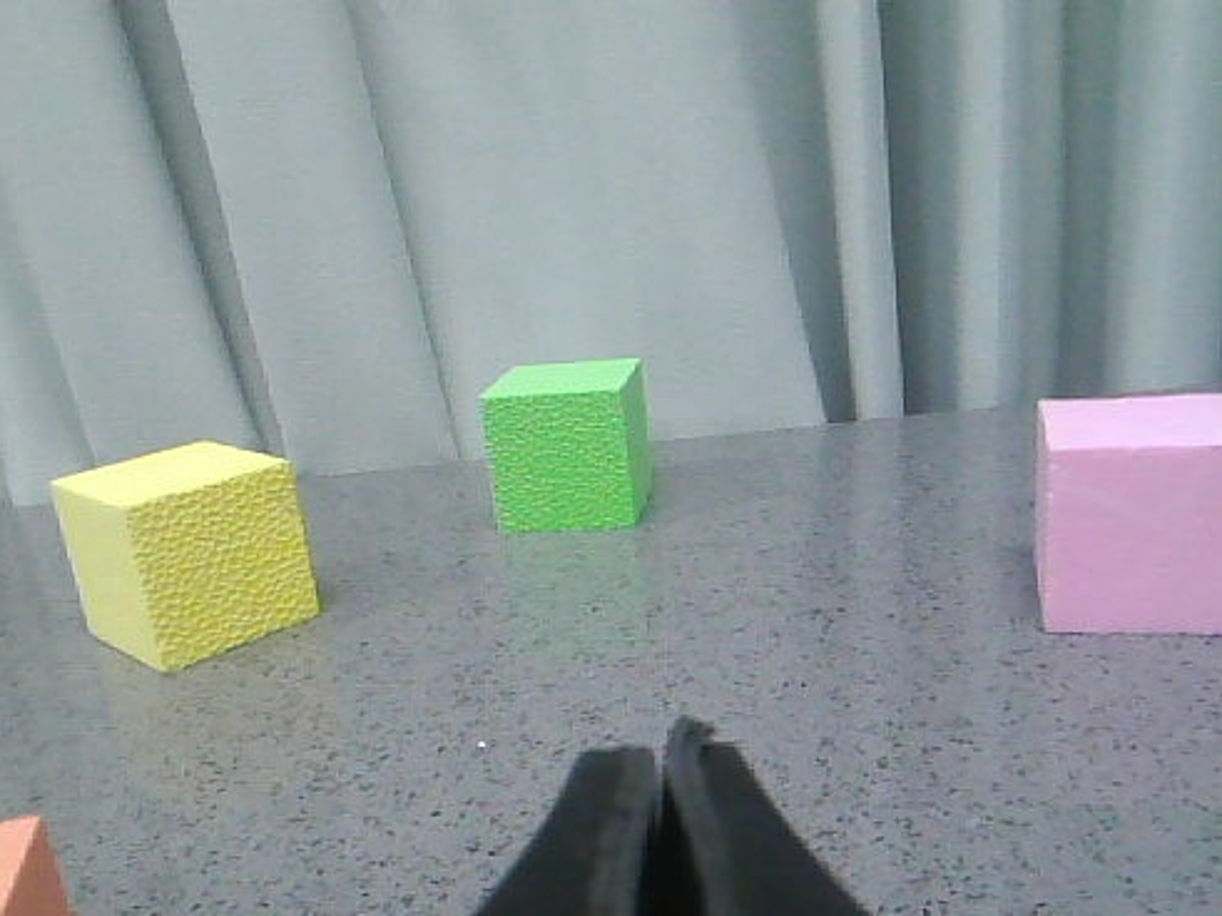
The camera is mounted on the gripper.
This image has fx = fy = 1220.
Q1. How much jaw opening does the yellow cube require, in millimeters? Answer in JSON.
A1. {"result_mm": 86}

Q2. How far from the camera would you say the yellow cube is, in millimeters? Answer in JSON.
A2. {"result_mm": 410}

